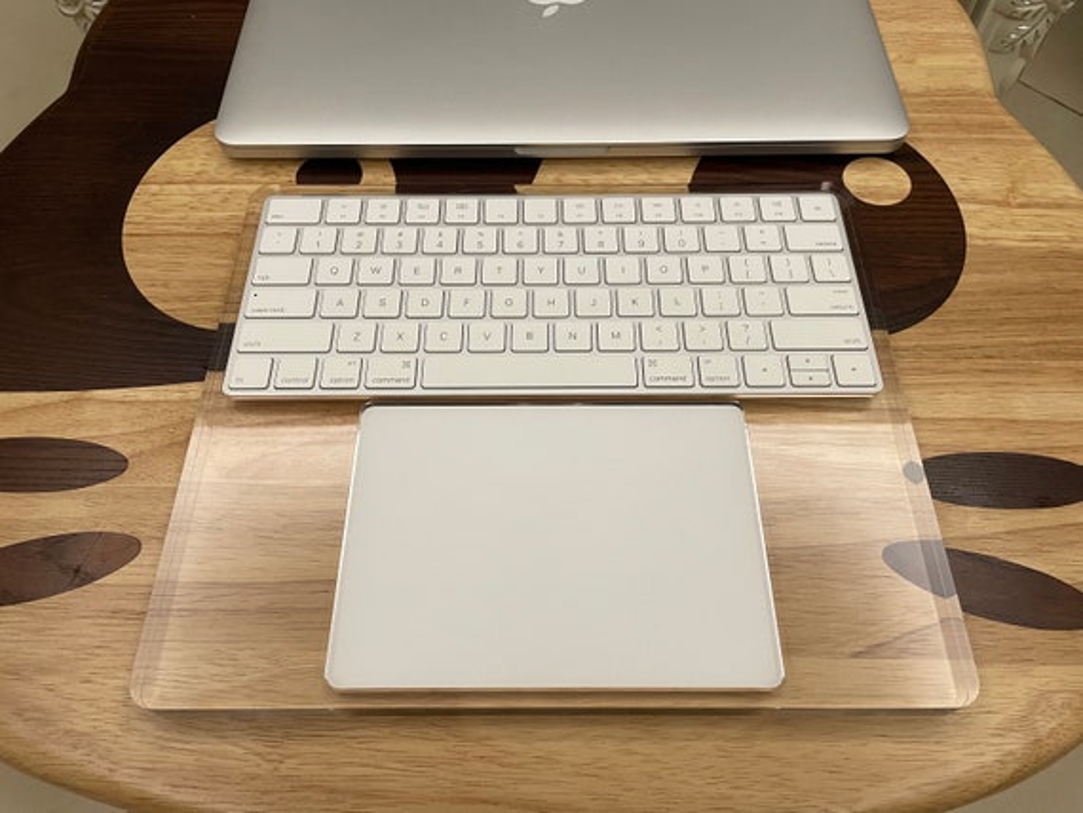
the white wireless keyboard distance from lens: 63 centimeters
range the white trackpad @ column 551, row 549 to the spot at pixel column 21, row 578: 21 centimeters
real distance the spot at pixel column 800, row 435 to the shift key @ column 284, row 337: 23 centimeters
